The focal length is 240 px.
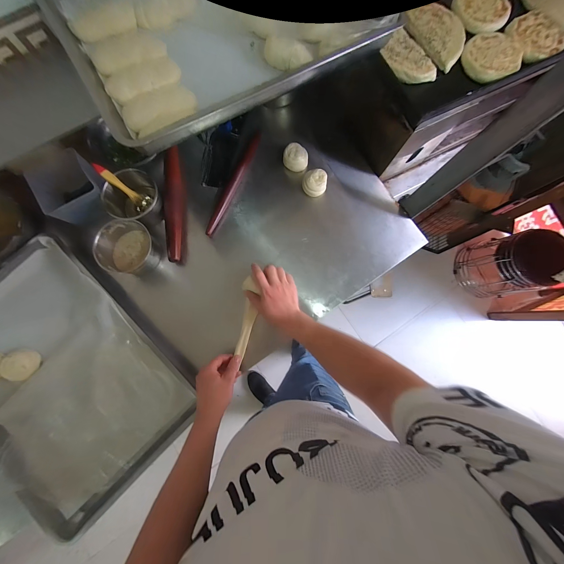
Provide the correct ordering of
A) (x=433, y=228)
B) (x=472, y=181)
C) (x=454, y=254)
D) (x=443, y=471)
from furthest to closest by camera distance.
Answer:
(x=454, y=254) > (x=433, y=228) > (x=472, y=181) > (x=443, y=471)

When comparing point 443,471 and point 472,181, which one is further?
point 472,181

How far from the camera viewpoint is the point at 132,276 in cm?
64.1

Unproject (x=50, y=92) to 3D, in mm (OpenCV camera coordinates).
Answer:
(-519, -424, 544)

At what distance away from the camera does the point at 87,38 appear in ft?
1.58

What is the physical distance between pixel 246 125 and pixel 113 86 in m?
0.35

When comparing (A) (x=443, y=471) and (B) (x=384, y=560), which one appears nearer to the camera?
(B) (x=384, y=560)

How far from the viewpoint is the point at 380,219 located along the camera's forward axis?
69.0 centimetres

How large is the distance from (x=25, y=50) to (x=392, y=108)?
2.576ft

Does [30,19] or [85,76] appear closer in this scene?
[85,76]

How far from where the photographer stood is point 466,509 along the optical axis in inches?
6.39

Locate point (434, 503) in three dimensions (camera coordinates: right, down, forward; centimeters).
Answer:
(11.0, 16.0, 17.5)

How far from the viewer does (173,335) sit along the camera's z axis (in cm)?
72.8

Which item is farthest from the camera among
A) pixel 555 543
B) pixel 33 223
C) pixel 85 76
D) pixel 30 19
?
pixel 33 223

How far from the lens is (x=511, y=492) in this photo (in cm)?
15.7

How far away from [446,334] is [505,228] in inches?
36.57

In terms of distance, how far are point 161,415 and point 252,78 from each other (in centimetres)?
78.7

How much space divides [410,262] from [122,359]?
70.84 inches

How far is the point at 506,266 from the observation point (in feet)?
4.17

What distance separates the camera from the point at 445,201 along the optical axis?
1168 mm

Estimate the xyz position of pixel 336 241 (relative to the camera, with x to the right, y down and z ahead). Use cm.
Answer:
(15.2, -11.2, 67.8)

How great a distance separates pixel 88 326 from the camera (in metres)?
0.59

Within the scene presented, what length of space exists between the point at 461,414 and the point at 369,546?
148 millimetres
